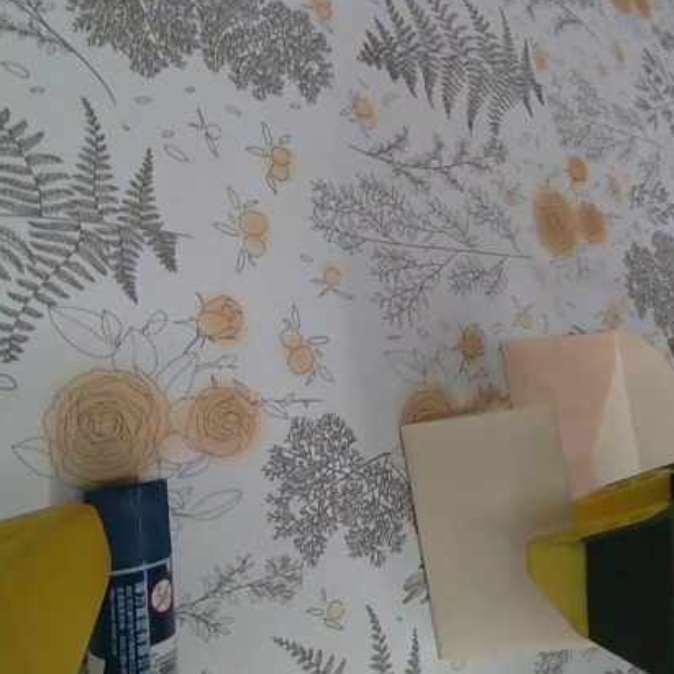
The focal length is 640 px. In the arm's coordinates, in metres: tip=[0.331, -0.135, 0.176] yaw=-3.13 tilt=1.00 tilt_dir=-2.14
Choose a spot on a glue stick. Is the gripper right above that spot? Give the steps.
Glue stick: at (135, 597)
Going straight down, the gripper lands at: (131, 523)
Error right in the picture ≈ 0.004 m
Error up in the picture ≈ -0.020 m
Picture right, in the arm's axes = (cos(yaw), sin(yaw)) = (cos(-3.13), sin(-3.13)) = (-1.000, -0.012)
Picture up, in the arm's axes = (-sin(yaw), cos(yaw)) = (0.012, -1.000)
Move = error right × picture right + error up × picture up = 0.004 × (-1.000, -0.012) + (-0.020) × (0.012, -1.000) = (-0.004, 0.020) m
Target = tip + move = (0.331, -0.135) + (-0.004, 0.020) = (0.327, -0.115) m
Distance to move = √((-0.004)² + 0.020²) = 0.02040 m
Lined up (within 0.02 m)? 0.02040 ≥ 0.02, so no
